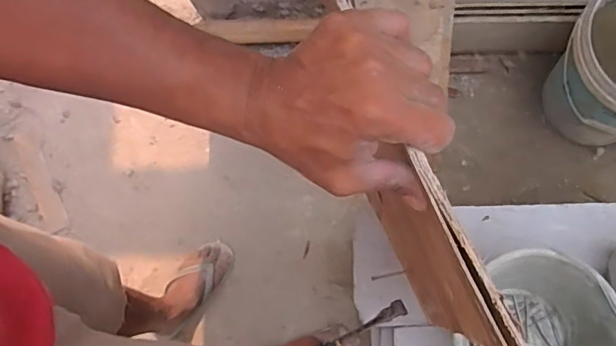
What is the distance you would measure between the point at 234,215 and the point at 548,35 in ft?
3.085

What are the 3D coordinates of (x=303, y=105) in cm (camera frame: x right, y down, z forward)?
(-0.2, -3.9, 30.2)

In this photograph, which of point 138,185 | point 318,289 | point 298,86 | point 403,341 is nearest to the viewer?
point 298,86

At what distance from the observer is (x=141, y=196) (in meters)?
1.404

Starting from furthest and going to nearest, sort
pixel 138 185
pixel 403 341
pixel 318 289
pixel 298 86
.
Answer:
pixel 138 185
pixel 318 289
pixel 403 341
pixel 298 86

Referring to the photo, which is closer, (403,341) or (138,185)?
(403,341)

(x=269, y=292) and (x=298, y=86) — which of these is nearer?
(x=298, y=86)

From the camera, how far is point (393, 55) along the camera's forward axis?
299mm

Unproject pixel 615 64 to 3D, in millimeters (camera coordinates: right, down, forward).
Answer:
(760, -270, 1177)

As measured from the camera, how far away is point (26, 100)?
58.84 inches

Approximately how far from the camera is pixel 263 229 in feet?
4.411

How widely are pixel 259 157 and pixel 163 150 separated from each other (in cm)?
25.6

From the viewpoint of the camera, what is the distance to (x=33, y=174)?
1.474 meters

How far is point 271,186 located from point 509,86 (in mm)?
696

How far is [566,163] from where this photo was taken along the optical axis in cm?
127.4

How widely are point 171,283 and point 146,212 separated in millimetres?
220

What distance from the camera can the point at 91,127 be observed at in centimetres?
145.4

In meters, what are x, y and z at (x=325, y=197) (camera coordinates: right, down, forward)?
(0.050, 0.065, 1.336)

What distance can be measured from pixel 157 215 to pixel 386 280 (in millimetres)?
752

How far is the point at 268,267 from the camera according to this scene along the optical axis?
4.334 feet

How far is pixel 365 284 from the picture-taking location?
0.863 metres

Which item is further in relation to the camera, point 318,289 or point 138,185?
point 138,185

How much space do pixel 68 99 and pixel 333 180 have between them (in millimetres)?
1342
